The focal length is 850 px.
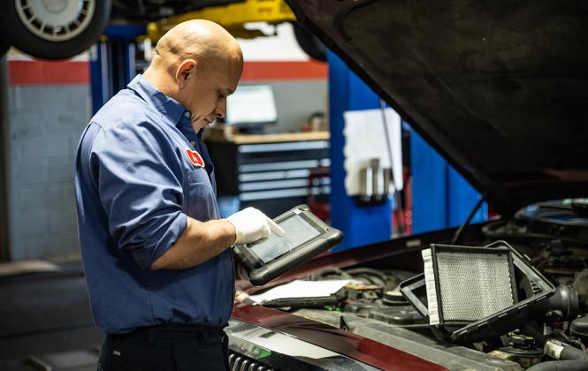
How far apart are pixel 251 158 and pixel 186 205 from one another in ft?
20.6

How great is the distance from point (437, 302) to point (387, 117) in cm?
275

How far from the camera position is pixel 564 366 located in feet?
5.68

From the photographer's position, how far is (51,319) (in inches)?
199

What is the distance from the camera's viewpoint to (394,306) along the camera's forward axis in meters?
2.25

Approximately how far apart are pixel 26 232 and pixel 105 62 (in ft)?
4.96

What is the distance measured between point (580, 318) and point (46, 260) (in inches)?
223

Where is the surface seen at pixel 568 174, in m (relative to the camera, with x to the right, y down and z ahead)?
(0.90, -0.04, 2.80)

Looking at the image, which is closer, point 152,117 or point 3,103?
point 152,117

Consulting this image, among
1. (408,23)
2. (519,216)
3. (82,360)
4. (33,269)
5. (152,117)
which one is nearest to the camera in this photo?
(152,117)

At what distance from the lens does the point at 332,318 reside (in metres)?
2.18

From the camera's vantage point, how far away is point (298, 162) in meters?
8.25

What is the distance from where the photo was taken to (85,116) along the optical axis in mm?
7027

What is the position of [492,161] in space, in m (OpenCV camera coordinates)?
(0.66, -0.08, 2.84)

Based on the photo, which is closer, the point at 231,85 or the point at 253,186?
the point at 231,85

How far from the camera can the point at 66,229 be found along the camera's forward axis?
23.0 feet

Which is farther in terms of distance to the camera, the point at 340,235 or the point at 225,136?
the point at 225,136

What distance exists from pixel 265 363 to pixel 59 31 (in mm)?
2958

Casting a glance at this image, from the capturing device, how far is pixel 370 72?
2598mm

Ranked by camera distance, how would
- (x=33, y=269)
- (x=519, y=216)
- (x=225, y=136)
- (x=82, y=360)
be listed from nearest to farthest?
(x=519, y=216)
(x=82, y=360)
(x=33, y=269)
(x=225, y=136)

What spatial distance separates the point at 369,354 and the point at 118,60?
5.33 m

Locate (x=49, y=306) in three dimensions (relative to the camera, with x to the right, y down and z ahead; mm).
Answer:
(-1553, 765, 5398)

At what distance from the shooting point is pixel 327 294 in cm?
230
